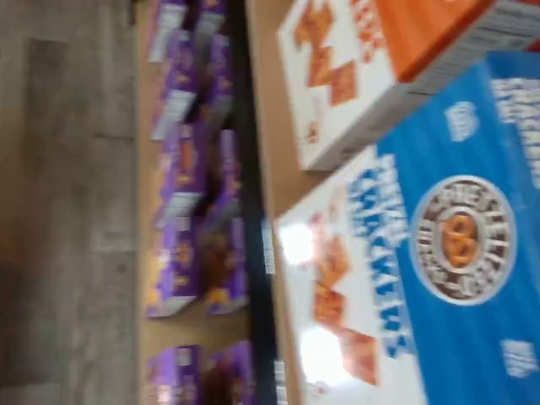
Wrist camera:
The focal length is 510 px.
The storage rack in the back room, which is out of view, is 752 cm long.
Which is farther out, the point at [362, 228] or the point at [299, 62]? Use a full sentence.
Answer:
Of the point at [362, 228] and the point at [299, 62], the one with the larger depth is the point at [299, 62].
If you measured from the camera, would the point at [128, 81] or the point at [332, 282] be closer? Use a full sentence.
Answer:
The nearer to the camera, of the point at [128, 81] and the point at [332, 282], is the point at [332, 282].
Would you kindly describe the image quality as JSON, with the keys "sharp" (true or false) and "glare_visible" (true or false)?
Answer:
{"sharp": false, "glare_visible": true}
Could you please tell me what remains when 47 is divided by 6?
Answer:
A remainder of five
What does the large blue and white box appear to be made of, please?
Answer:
Thin cardboard
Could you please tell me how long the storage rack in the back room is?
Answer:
The storage rack in the back room is 752 cm long.
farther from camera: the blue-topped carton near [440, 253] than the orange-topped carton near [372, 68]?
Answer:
no
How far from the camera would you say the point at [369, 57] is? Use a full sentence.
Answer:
The point at [369, 57] appears at a camera distance of 341 millimeters.
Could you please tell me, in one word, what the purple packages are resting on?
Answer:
Shelf
